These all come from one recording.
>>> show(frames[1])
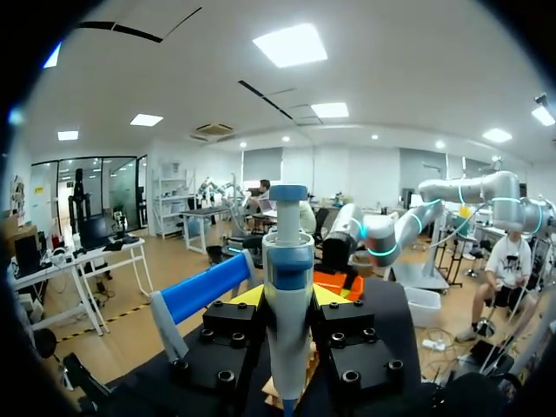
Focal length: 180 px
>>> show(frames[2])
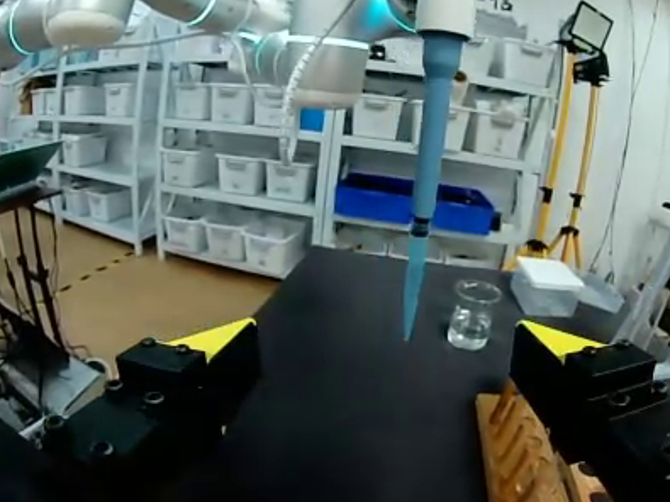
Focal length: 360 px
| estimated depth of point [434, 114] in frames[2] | 0.13 meters |
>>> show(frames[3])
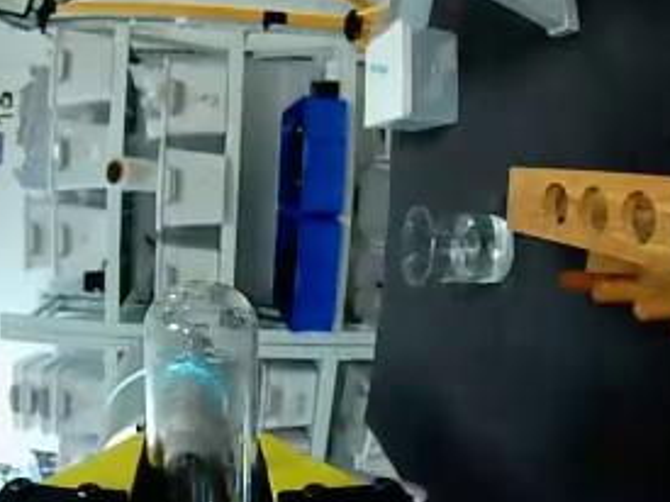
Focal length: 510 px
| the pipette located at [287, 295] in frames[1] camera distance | 0.08 meters |
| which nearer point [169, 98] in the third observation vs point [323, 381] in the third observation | point [169, 98] in the third observation |
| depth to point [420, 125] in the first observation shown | 2.68 meters |
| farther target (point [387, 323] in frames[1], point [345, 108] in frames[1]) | point [345, 108] in frames[1] |
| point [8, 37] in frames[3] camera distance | 1.94 meters |
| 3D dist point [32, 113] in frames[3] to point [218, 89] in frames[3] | 1.01 meters |
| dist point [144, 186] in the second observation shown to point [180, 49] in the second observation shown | 1.08 meters |
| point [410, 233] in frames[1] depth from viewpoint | 0.57 meters |
